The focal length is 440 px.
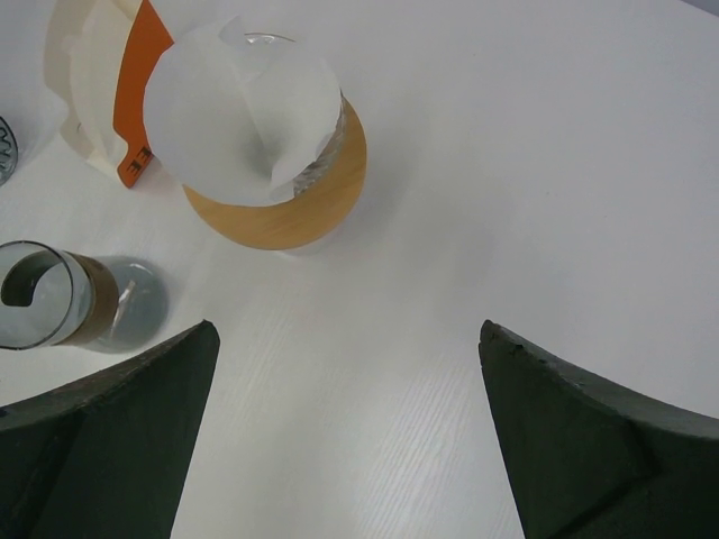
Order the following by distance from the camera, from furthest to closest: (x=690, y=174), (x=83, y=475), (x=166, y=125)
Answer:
(x=690, y=174)
(x=166, y=125)
(x=83, y=475)

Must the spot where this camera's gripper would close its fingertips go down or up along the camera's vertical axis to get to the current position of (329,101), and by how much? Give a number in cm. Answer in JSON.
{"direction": "up", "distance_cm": 10.6}

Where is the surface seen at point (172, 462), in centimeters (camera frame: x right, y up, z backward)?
(-4.8, -4.8, -11.1)

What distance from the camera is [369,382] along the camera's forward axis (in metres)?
0.403

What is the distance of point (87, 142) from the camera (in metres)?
0.408

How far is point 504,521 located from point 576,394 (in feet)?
1.215

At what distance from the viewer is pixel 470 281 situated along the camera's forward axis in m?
0.414

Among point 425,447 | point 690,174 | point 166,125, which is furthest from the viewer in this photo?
point 690,174

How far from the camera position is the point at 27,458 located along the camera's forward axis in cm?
6.2

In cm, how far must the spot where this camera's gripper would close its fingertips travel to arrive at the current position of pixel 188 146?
14.0

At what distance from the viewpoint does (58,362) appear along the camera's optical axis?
40.3cm

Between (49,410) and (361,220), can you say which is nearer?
(49,410)

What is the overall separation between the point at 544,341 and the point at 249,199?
31.8cm

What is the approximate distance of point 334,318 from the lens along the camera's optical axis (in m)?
0.410

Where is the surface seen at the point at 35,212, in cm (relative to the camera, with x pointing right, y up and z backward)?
(-31.3, 5.8, -42.0)

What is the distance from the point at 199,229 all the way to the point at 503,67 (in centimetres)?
34.2

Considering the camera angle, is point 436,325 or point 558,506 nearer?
point 558,506

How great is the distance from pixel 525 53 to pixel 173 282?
1.361 ft

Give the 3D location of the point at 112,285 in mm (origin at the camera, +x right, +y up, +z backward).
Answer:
(-188, -10, -334)

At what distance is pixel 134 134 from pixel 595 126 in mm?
432

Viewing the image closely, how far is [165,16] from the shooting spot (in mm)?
445

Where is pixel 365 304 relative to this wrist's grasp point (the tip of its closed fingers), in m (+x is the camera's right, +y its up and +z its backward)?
(0.010, -0.009, -0.262)

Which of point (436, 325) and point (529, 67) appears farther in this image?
point (529, 67)

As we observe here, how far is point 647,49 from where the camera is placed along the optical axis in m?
0.443

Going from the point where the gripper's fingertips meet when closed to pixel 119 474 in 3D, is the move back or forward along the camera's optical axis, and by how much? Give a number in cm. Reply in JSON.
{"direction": "back", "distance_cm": 6.3}

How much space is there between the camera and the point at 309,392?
1.317ft

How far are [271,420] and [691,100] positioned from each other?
516mm
